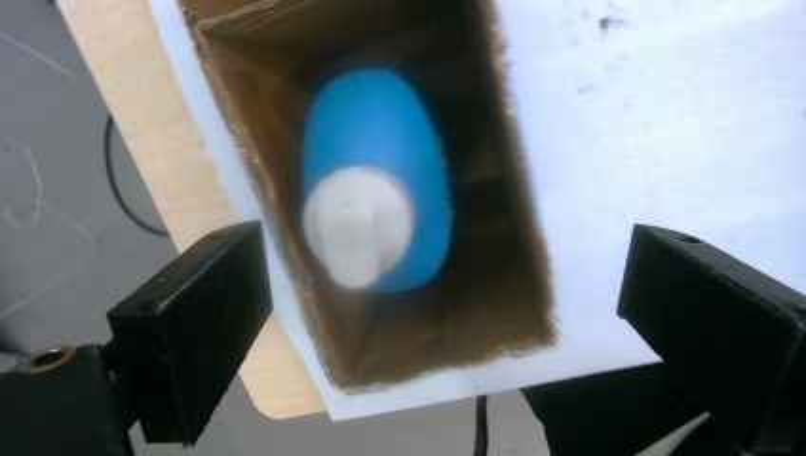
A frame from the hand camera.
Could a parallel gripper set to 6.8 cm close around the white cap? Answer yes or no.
Yes
